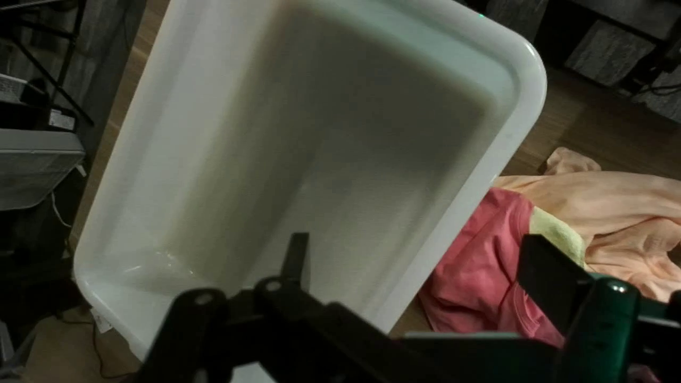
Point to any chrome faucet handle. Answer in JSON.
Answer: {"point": null}
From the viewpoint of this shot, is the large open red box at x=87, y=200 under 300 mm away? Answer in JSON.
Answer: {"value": null}
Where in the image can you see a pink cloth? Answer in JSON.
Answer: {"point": [479, 255]}
